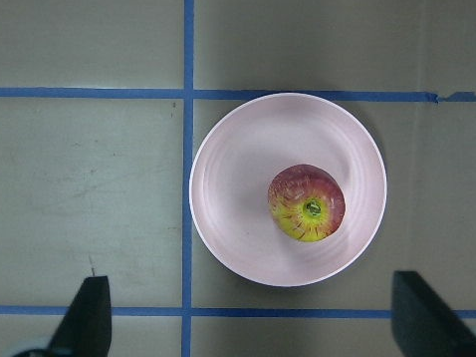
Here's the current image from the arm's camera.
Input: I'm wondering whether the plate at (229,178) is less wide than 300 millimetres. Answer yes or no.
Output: Yes.
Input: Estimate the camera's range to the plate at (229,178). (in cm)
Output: 48.5
